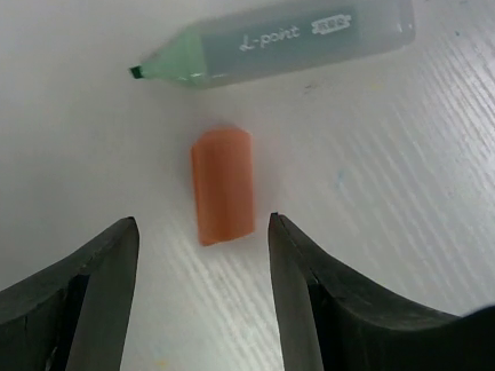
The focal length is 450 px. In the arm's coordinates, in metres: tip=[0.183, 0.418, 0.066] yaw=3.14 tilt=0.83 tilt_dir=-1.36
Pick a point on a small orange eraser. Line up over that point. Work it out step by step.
Small orange eraser: at (222, 151)
Where the gripper would land: (215, 216)
Error right in the picture ≈ 0.003 m
Error up in the picture ≈ 0.024 m
Picture right, in the arm's axes = (cos(yaw), sin(yaw)) = (cos(3.14), sin(3.14)) = (-1.000, 0.002)
Picture up, in the arm's axes = (-sin(yaw), cos(yaw)) = (-0.002, -1.000)
Move = error right · picture right + error up · picture up = 0.003 · (-1.000, 0.002) + 0.024 · (-0.002, -1.000) = (-0.003, -0.024) m
Target = tip + move = (0.183, 0.418) + (-0.003, -0.024) = (0.180, 0.394) m
Length of the move = √((-0.003)² + (-0.024)²) = 0.024 m
Lined up already (within 0.02 m)? 0.024 ≥ 0.02, so no
